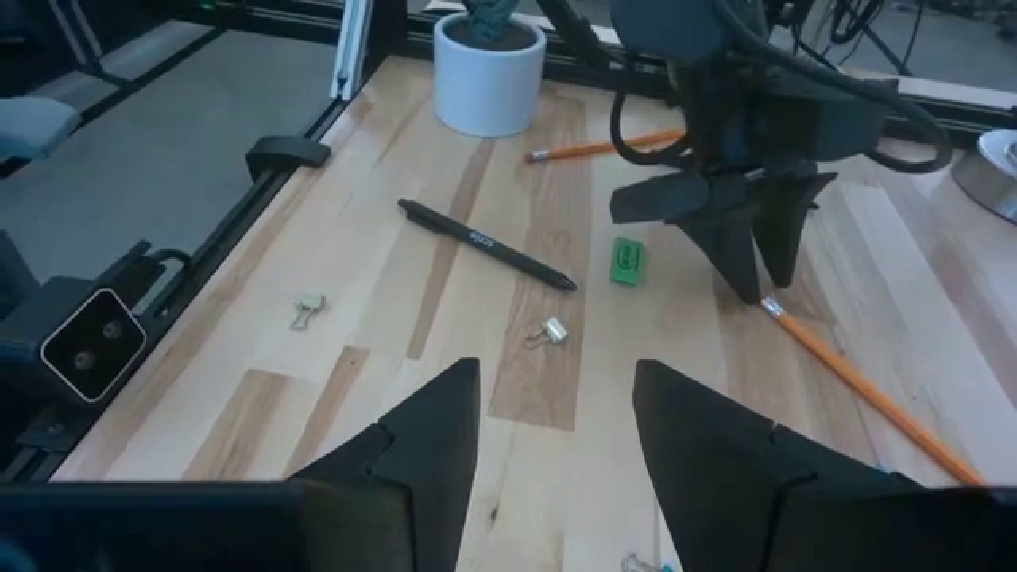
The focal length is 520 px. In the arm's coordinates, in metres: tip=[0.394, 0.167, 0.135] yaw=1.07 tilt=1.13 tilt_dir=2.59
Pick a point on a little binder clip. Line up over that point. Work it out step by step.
Little binder clip: pixel (553, 332)
Going straight down, the gripper lands: below the picture
Gap right in the picture ≈ 0.032 m
Gap up in the picture ≈ 0.134 m
Picture right, in the arm's axes = (cos(yaw), sin(yaw)) = (cos(1.07), sin(1.07)) = (0.480, 0.877)
Picture up, in the arm's axes = (-sin(yaw), cos(yaw)) = (-0.877, 0.480)
Move = gap right * picture right + gap up * picture up = 0.032 * (0.480, 0.877) + 0.134 * (-0.877, 0.480) = (-0.102, 0.092) m
Goal = tip + move = (0.394, 0.167) + (-0.102, 0.092) = (0.292, 0.259) m
Distance to move = sqrt((-0.102)^2 + 0.092^2) = 0.137 m
Lined up to begin with (within 0.02 m)? 0.137 >= 0.02, so no
